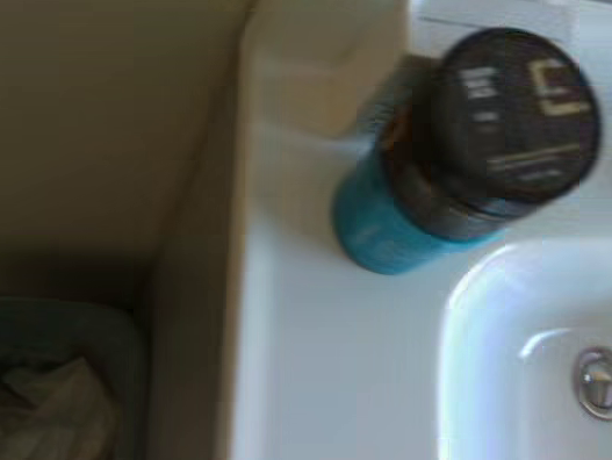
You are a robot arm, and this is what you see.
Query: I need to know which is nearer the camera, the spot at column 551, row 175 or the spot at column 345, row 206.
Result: That's the spot at column 551, row 175.
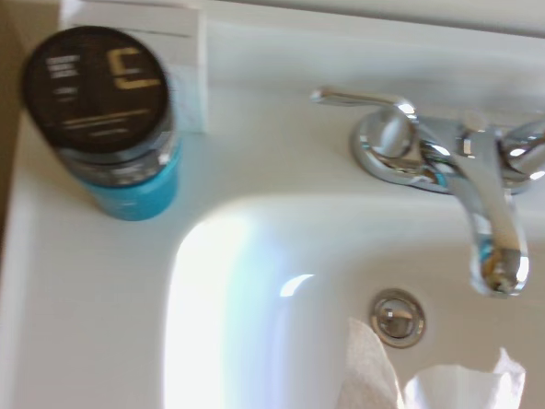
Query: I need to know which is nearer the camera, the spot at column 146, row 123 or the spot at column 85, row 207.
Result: That's the spot at column 146, row 123.
